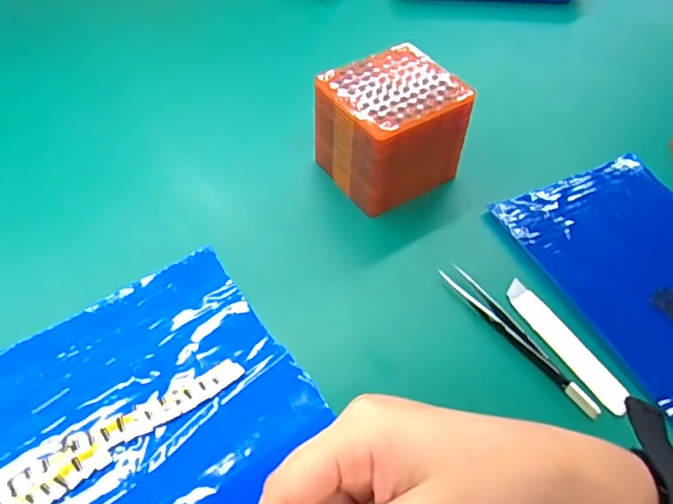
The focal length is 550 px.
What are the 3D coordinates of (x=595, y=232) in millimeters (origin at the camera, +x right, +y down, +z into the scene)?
(192, -14, 409)

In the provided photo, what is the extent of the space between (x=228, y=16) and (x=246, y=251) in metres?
0.336

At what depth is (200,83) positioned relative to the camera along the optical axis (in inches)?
20.89

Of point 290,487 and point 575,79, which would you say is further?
point 575,79

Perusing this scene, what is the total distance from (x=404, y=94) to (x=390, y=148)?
1.78 inches

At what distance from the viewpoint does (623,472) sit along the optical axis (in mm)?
216

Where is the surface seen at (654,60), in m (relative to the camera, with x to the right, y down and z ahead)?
(0.297, -0.179, 0.513)

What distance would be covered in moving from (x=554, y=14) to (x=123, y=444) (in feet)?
1.992

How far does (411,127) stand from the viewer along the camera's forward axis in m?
0.378

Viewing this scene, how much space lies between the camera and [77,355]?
0.351m

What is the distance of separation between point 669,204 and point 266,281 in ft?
1.031

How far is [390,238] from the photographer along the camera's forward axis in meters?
0.410

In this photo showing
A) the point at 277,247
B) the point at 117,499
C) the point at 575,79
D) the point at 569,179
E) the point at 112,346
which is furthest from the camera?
the point at 575,79

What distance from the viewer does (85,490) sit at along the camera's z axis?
0.298 m

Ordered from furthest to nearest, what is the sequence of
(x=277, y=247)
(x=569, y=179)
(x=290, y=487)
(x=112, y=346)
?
(x=569, y=179), (x=277, y=247), (x=112, y=346), (x=290, y=487)

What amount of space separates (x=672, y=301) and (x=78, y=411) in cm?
38.7

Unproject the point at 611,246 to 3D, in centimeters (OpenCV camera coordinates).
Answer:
(20.1, -0.4, 40.2)

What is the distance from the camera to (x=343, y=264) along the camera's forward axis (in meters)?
0.392

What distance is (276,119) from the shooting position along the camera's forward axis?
1.626 ft

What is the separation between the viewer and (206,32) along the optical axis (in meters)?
0.584

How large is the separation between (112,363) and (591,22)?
57.8 cm

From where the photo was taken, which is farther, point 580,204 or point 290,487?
point 580,204

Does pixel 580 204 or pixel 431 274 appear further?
pixel 580 204
